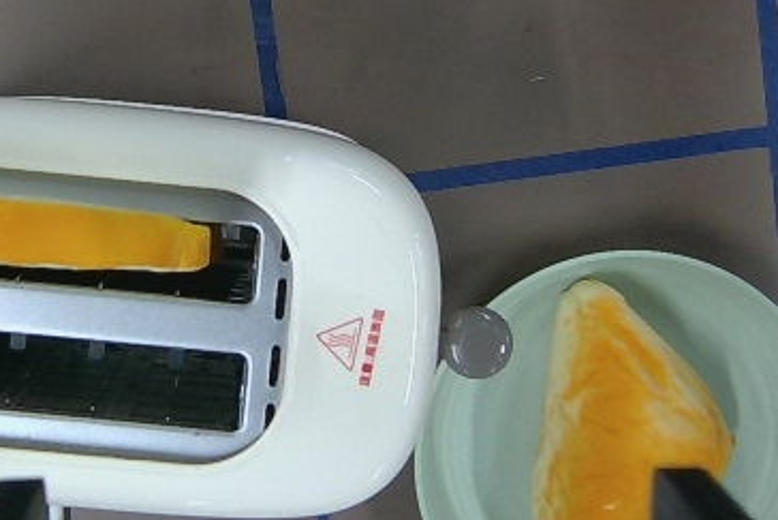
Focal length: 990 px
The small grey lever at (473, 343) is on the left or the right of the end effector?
right

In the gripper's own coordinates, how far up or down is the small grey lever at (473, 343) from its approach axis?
1.3 in down

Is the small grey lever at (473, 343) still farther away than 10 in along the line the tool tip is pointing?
no

